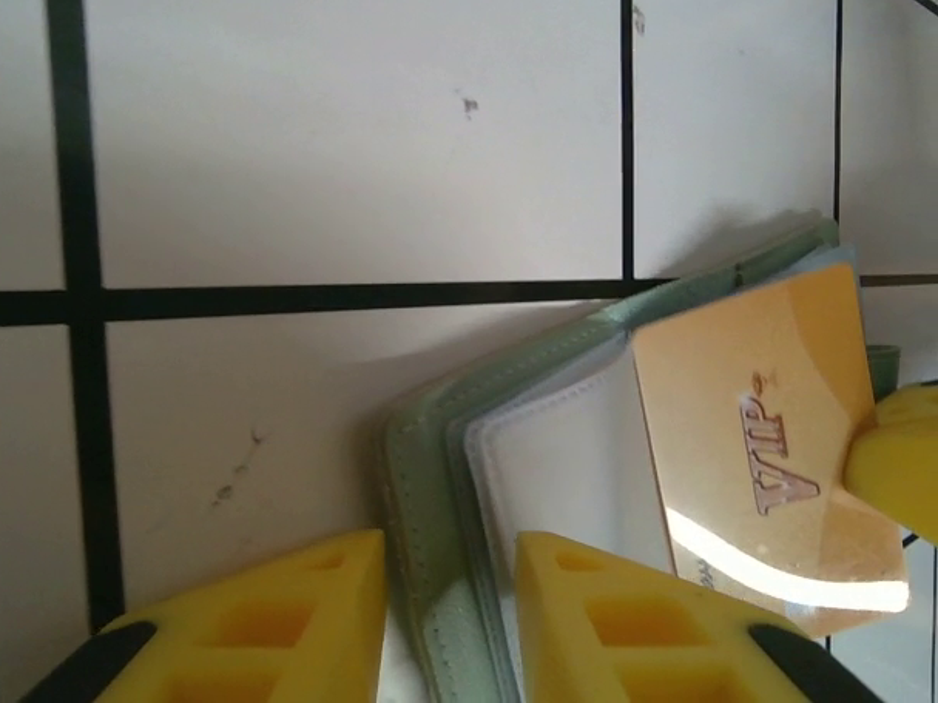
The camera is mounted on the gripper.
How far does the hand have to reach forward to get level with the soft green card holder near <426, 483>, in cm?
0.5cm
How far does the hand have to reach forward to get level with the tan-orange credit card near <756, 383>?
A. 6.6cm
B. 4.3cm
B
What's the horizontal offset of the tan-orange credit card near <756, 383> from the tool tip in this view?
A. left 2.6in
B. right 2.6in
B
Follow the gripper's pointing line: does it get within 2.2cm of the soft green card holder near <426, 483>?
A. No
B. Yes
B
